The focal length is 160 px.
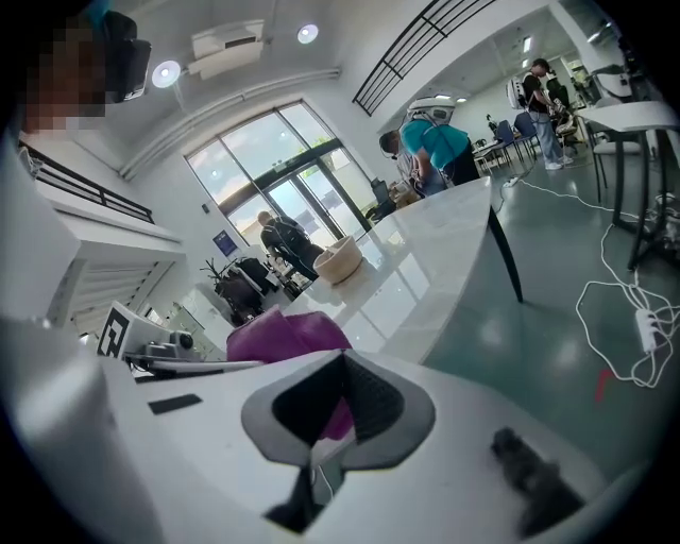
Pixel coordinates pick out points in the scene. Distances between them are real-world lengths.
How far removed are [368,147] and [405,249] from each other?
4.66 m

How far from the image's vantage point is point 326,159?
365.1 centimetres

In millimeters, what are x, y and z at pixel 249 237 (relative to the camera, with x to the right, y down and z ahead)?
(-1970, -691, 3030)

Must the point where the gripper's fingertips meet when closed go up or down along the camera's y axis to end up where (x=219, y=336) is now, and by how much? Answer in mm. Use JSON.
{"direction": "down", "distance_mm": 1055}

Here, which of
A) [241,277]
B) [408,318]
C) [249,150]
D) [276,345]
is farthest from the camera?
[249,150]

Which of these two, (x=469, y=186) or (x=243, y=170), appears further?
(x=243, y=170)

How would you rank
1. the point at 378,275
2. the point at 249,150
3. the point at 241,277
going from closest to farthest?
1. the point at 378,275
2. the point at 241,277
3. the point at 249,150

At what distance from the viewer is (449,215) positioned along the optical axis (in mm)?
415

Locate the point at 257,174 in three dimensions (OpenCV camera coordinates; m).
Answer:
(-1.913, -2.141, 3.010)

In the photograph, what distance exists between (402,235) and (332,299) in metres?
0.33

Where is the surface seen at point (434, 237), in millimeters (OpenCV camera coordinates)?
(236, -86, 379)

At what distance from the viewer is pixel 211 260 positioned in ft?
7.49

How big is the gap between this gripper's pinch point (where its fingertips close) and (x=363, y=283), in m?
0.34

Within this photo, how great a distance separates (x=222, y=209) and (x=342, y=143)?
11.371 feet

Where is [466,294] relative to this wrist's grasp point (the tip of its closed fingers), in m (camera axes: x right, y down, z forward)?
(0.203, -0.014, 0.108)

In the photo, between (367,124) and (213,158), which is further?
(367,124)

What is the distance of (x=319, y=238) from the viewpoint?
365.4 centimetres

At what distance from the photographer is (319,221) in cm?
364.2

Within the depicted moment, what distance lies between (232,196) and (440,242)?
390.1 centimetres

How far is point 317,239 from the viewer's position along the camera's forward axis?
3.63 meters

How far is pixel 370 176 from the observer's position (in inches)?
154.59

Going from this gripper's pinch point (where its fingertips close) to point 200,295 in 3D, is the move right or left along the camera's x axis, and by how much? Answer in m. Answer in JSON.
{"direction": "left", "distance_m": 2.376}

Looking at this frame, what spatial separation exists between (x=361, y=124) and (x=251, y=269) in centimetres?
474.6

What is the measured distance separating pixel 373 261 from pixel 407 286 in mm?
220

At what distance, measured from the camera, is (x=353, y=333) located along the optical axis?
0.29 meters

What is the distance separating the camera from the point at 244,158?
9.441ft
